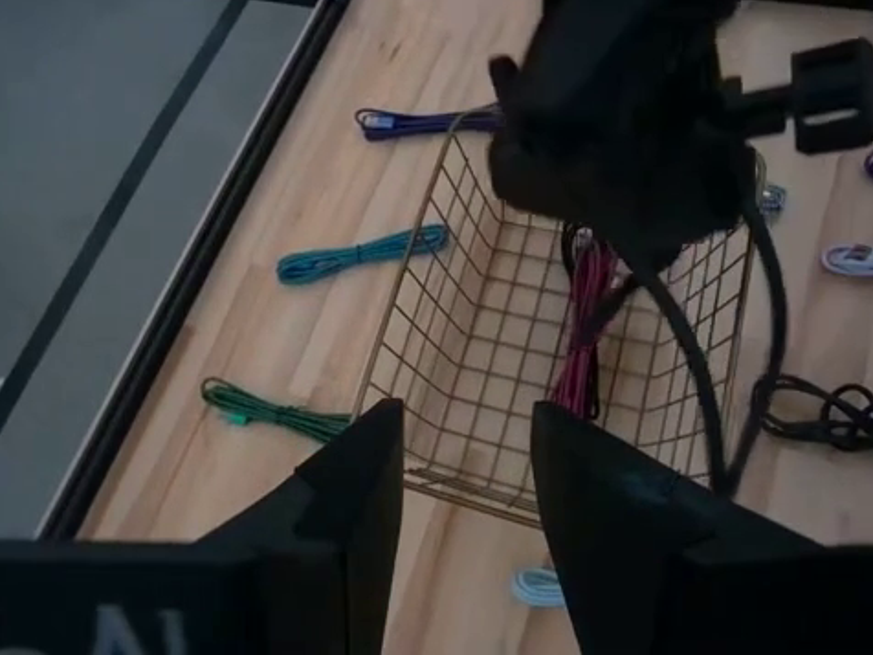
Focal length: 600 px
[request] How far must you still advance to be level with the basket at pixel (x=455, y=364)?
[reply] 0.375 meters
